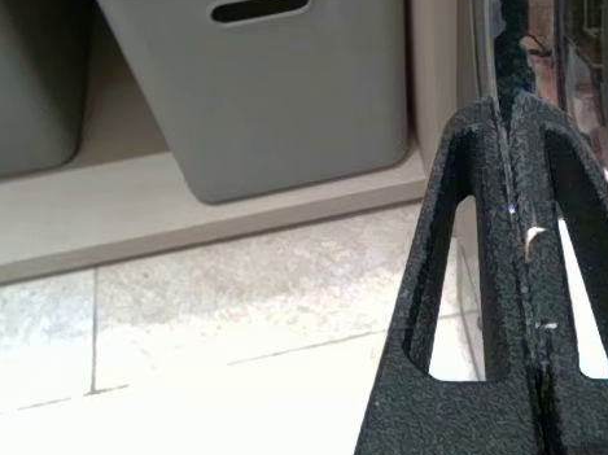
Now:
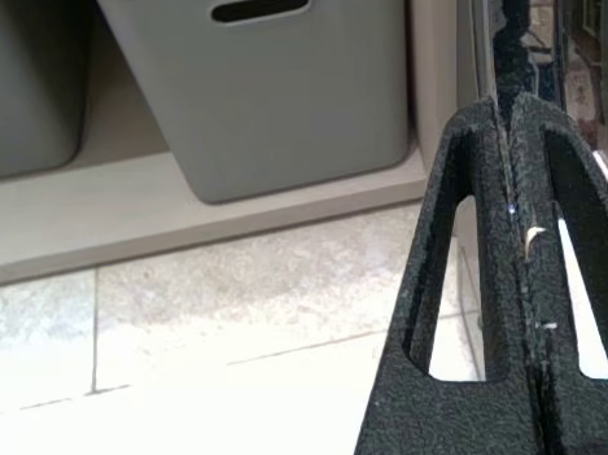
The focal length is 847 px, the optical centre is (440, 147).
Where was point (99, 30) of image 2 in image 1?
[98, 30]
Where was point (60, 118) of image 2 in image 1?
[59, 118]
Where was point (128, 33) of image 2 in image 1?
[129, 33]
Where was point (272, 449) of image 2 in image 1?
[271, 449]
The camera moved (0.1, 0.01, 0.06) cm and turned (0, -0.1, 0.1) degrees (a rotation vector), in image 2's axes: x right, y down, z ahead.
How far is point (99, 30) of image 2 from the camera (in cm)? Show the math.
In image 1: (98, 30)
Lens distortion: small
Corrected for the turn = (98, 30) rotated by (0, 0.1, -0.1) degrees = (100, 31)
Parallax in x = 100 - 99 = 1 px, too small to triangulate
Depth by eye ≈ 103.3 cm
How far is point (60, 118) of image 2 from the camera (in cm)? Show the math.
In image 1: (59, 118)
Lens distortion: small
Corrected for the turn = (59, 118) rotated by (0, 0.1, -0.1) degrees = (61, 119)
Parallax in x = 61 - 60 = 1 px, too small to triangulate
Depth by eye ≈ 87.8 cm
